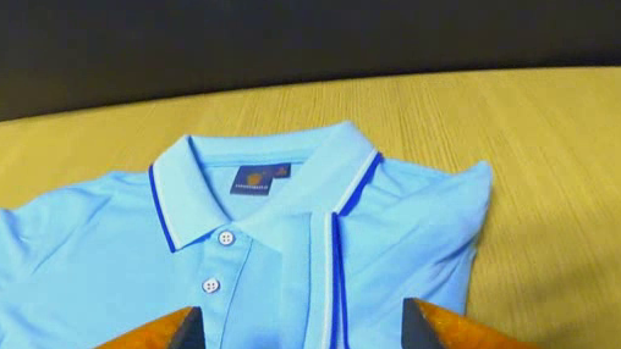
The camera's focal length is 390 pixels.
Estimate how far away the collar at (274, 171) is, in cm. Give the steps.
Physical size ≈ 15.9 cm
Edge pixels: (154, 199), (376, 148)
Size in pixels = √((376 − 154)² + (199 − 148)²) = 228 px
Distance from the camera = focal length × physical size ÷ size in pixels = 390 × 15.9 ÷ 228 = 27.2 cm
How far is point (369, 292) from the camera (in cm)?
17.9
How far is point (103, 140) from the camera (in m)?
0.354
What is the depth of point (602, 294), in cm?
15.2
